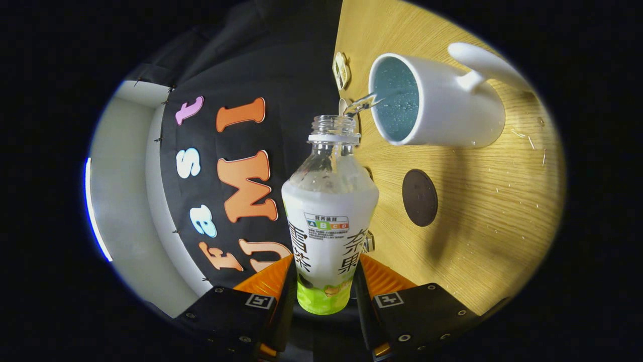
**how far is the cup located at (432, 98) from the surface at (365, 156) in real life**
Roughly 43.0 centimetres in a straight line.

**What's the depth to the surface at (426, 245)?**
Roughly 23.7 centimetres.

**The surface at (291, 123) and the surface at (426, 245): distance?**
About 67.4 centimetres, straight-line.

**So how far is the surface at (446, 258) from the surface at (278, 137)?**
~71.1 centimetres

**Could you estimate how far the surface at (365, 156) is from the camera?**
48.5 centimetres from the camera.

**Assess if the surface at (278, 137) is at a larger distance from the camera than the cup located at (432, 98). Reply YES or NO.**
YES

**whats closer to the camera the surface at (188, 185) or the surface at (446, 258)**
The surface at (446, 258) is nearer.

